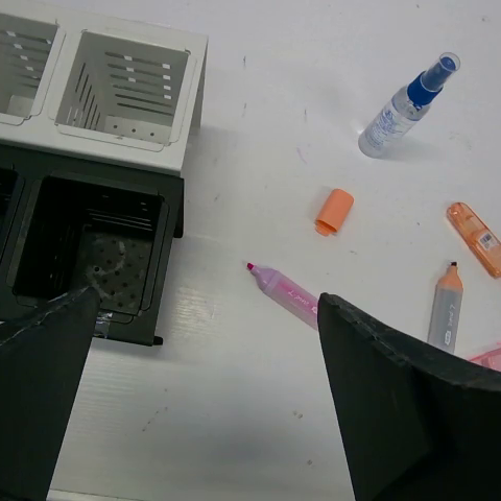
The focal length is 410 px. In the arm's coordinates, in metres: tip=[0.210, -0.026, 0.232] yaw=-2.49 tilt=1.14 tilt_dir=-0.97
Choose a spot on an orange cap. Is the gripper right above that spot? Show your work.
Orange cap: pixel (333, 213)
Spot straight below the gripper: (186, 336)
Error right in the picture ~ 0.136 m
Error up in the picture ~ 0.115 m
Picture right, in the arm's axes = (cos(yaw), sin(yaw)) = (cos(-2.49), sin(-2.49)) = (-0.795, -0.606)
Picture up, in the arm's axes = (-sin(yaw), cos(yaw)) = (0.606, -0.795)
Move = error right * picture right + error up * picture up = 0.136 * (-0.795, -0.606) + 0.115 * (0.606, -0.795) = (-0.038, -0.174) m
Target = tip + move = (0.210, -0.026) + (-0.038, -0.174) = (0.172, -0.200) m
Distance to move = sqrt((-0.038)**2 + (-0.174)**2) = 0.178 m
Lined up (within 0.02 m)? 0.178 >= 0.02, so no
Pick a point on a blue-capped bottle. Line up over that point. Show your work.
Blue-capped bottle: pixel (407, 106)
Spot straight below the gripper: (186, 336)
Error right in the picture ~ 0.180 m
Error up in the picture ~ 0.188 m
Picture right, in the arm's axes = (cos(yaw), sin(yaw)) = (cos(-2.49), sin(-2.49)) = (-0.795, -0.606)
Picture up, in the arm's axes = (-sin(yaw), cos(yaw)) = (0.606, -0.795)
Move = error right * picture right + error up * picture up = 0.180 * (-0.795, -0.606) + 0.188 * (0.606, -0.795) = (-0.029, -0.259) m
Target = tip + move = (0.210, -0.026) + (-0.029, -0.259) = (0.181, -0.285) m
Distance to move = sqrt((-0.029)**2 + (-0.259)**2) = 0.261 m
Lined up already (within 0.02 m)? 0.261 >= 0.02, so no
